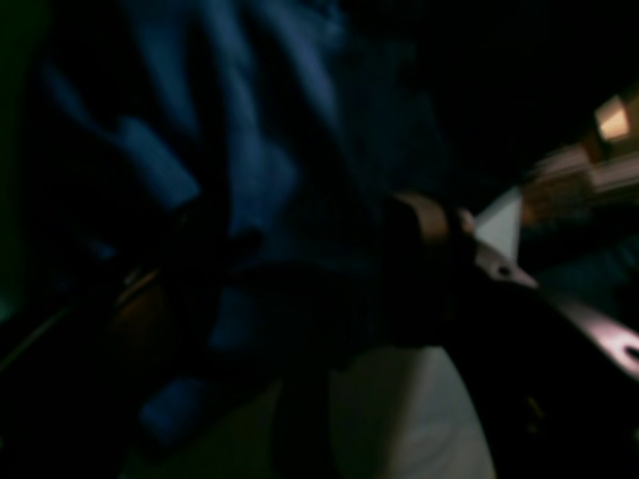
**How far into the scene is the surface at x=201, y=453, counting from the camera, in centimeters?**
It's 10.6 centimeters away.

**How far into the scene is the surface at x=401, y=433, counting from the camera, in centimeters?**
It's 17.2 centimeters away.

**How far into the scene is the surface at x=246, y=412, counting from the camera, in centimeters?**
It's 11.8 centimeters away.

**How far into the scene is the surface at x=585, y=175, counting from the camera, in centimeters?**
It's 72.1 centimeters away.

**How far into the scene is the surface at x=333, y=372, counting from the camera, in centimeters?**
It's 14.9 centimeters away.

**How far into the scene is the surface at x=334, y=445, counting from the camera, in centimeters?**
It's 14.1 centimeters away.

